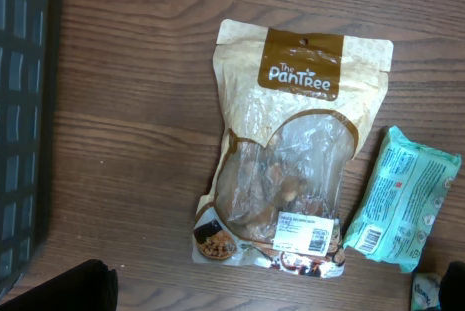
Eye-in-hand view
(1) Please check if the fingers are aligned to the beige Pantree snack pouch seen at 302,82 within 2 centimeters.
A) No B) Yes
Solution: A
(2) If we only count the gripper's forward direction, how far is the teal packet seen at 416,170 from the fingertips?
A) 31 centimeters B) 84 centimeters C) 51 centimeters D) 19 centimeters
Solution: D
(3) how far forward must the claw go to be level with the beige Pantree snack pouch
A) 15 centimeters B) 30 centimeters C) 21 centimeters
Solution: C
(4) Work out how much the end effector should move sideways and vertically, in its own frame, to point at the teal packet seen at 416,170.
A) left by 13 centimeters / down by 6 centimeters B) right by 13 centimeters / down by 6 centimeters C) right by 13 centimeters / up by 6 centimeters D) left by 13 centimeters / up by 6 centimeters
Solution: B
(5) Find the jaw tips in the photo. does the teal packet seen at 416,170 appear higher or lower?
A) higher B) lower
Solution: A
